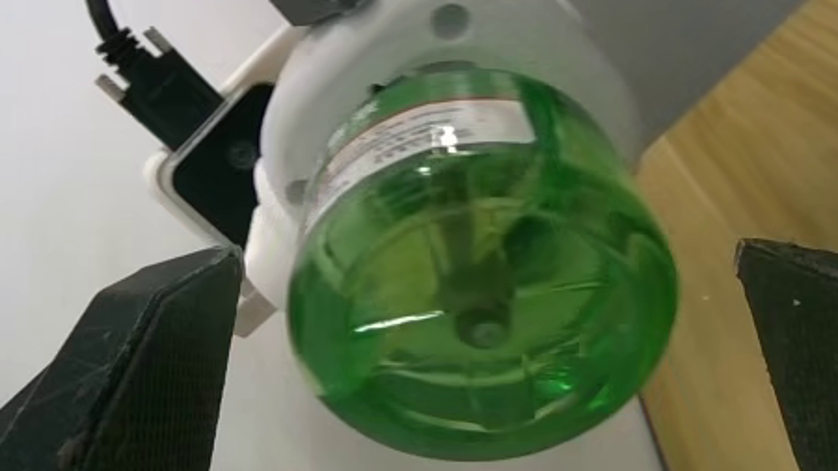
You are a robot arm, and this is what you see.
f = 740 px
[request] For a two-finger grasp, how wide is the translucent green bottle?
[reply] Something like 0.052m.
